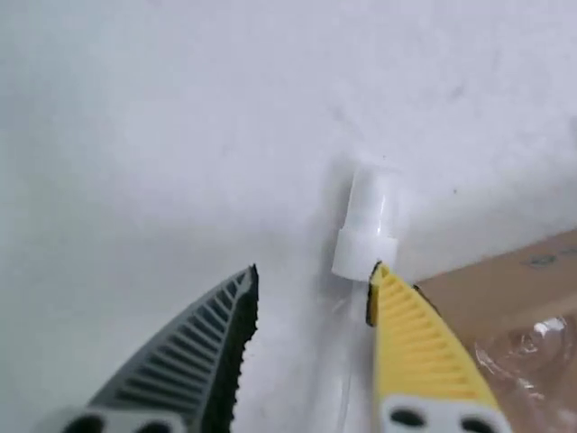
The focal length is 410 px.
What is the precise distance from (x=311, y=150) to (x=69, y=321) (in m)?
0.131

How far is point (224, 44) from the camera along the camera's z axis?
17.5 centimetres

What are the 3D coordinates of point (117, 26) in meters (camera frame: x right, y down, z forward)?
(-0.075, -0.084, 0.178)

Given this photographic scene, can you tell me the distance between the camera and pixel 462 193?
168 mm

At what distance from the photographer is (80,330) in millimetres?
182

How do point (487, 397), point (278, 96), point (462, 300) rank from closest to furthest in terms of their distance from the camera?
1. point (487, 397)
2. point (462, 300)
3. point (278, 96)

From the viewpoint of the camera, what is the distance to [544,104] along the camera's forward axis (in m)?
0.164

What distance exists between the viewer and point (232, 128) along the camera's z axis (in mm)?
175

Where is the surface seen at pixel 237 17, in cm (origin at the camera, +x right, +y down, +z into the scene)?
(-2.2, -8.5, 17.4)

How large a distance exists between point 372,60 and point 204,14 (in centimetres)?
7.5

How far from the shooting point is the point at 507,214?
0.546 ft

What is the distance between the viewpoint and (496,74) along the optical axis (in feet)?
0.544

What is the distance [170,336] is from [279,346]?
0.084 m

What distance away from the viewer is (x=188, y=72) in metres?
0.176

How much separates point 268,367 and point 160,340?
0.287 feet

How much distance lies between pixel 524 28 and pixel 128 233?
0.610ft

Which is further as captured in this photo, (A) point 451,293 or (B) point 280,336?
(B) point 280,336

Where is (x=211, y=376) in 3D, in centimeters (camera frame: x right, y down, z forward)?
(-1.7, 3.5, 9.0)

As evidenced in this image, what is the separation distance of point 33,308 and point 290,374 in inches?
4.68

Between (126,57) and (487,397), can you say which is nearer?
(487,397)

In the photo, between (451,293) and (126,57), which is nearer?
(451,293)

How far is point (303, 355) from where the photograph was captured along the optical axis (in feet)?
0.571

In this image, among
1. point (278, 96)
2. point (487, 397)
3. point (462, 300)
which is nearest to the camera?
point (487, 397)
